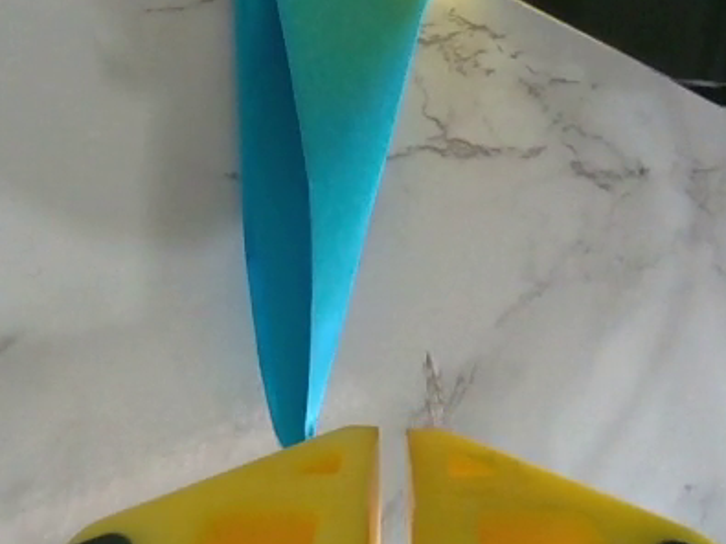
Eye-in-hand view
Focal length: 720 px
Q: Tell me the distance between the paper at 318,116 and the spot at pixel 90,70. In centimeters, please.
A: ~3.5 centimetres
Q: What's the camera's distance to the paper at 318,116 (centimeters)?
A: ~11.7 centimetres
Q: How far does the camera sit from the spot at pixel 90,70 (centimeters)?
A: ~10.7 centimetres
